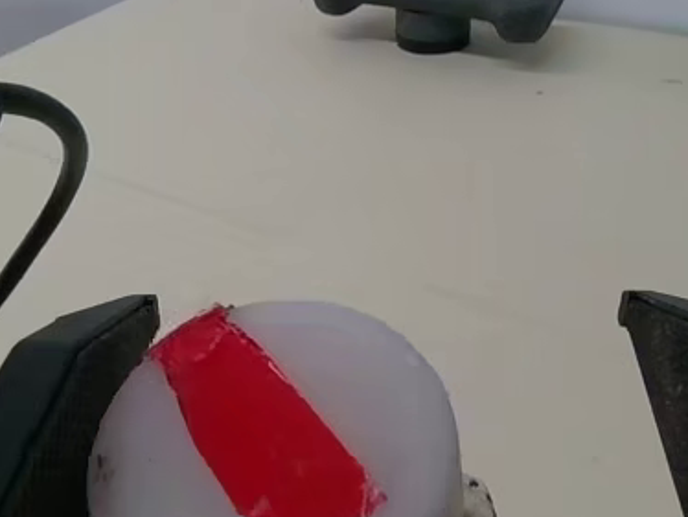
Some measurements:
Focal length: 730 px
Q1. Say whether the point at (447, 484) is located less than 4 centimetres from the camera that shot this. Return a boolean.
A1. false

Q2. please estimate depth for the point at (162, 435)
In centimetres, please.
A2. 7.5 centimetres

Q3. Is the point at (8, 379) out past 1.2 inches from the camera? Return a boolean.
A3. true

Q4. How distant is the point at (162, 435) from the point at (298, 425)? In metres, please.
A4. 0.014 metres

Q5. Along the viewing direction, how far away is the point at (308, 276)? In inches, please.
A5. 15.3 inches

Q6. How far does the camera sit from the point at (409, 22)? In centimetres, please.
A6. 62.1 centimetres

